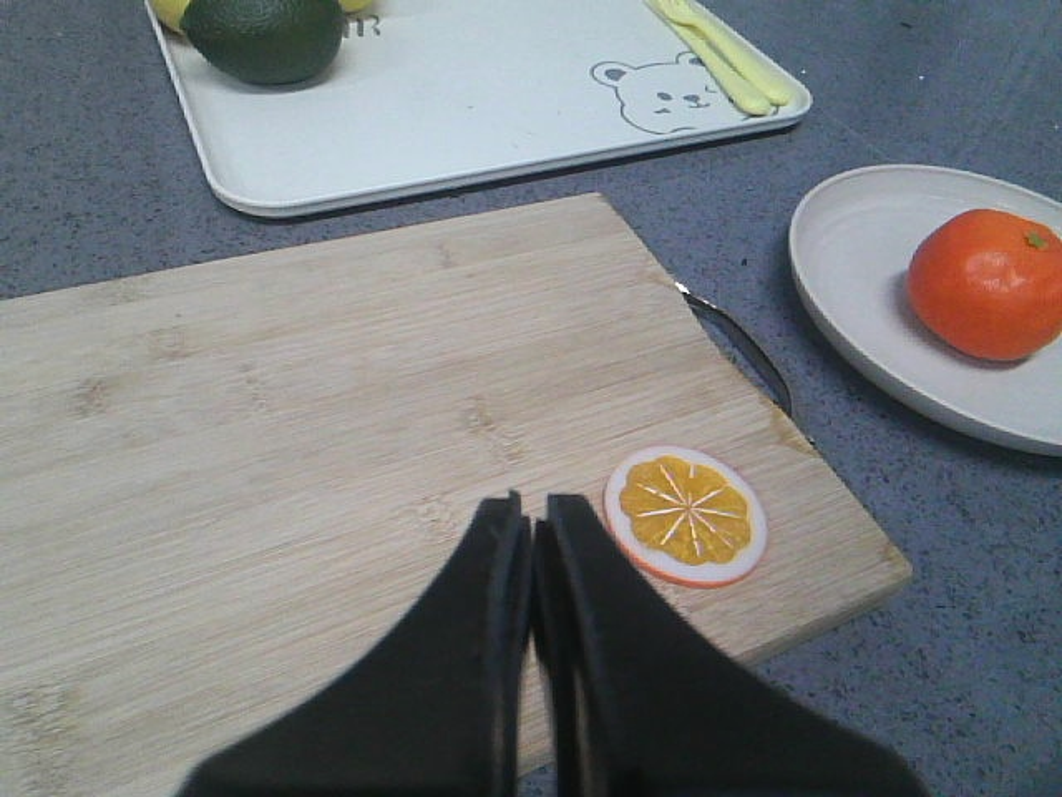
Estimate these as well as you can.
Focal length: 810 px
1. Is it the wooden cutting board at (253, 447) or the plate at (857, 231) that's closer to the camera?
the wooden cutting board
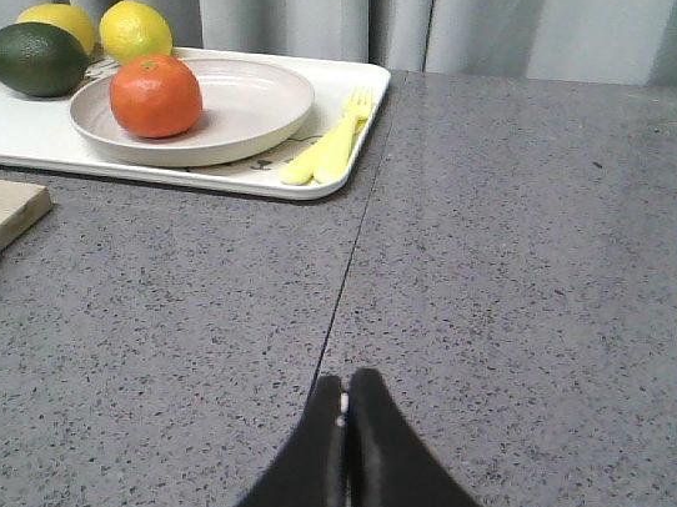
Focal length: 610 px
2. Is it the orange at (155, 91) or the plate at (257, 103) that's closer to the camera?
the orange
